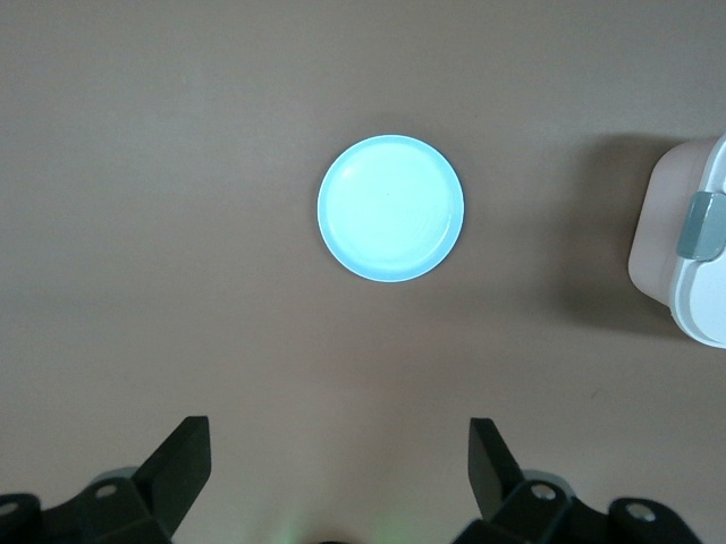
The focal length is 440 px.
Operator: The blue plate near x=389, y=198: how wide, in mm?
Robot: Best guess: 186 millimeters.
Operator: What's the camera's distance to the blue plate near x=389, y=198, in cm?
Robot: About 57 centimeters.
